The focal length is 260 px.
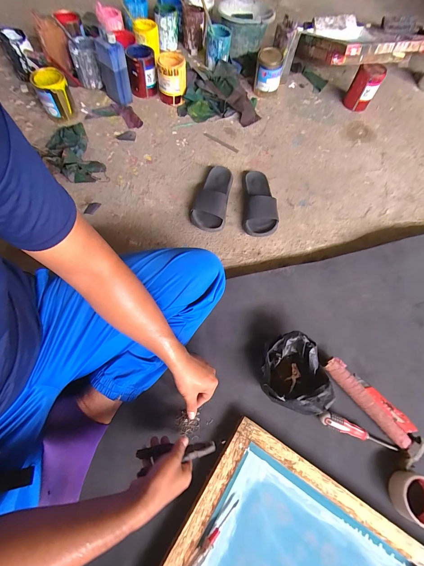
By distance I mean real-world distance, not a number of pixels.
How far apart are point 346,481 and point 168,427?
398 mm

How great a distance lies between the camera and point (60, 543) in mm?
314

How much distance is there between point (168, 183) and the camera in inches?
34.16

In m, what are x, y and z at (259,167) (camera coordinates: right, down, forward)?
(0.180, -0.433, 0.968)

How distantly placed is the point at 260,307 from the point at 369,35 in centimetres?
131.5

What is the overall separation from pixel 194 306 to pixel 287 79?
115.4 centimetres

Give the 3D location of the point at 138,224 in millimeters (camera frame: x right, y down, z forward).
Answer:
(-230, -182, 804)

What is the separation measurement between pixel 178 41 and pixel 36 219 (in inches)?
48.11

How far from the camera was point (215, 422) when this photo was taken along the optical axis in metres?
0.59

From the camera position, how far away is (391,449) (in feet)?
1.88

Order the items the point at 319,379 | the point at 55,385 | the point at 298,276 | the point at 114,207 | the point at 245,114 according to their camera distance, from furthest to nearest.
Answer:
the point at 245,114 > the point at 114,207 > the point at 298,276 > the point at 319,379 > the point at 55,385

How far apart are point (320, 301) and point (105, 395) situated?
590 mm

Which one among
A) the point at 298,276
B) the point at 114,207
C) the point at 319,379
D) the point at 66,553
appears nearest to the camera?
the point at 66,553

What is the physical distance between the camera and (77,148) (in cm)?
82.0

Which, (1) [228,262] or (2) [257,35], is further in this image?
(2) [257,35]

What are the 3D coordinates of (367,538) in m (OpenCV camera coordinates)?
(0.312, 0.512, 0.515)

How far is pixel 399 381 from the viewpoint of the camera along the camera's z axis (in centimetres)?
65.1

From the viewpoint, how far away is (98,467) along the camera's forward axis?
1.715 feet

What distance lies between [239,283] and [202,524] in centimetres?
51.6

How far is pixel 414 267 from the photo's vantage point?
753 mm

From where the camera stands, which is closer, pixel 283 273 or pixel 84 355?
pixel 84 355

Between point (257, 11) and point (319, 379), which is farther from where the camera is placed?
point (257, 11)

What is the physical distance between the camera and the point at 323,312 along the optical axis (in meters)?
0.72
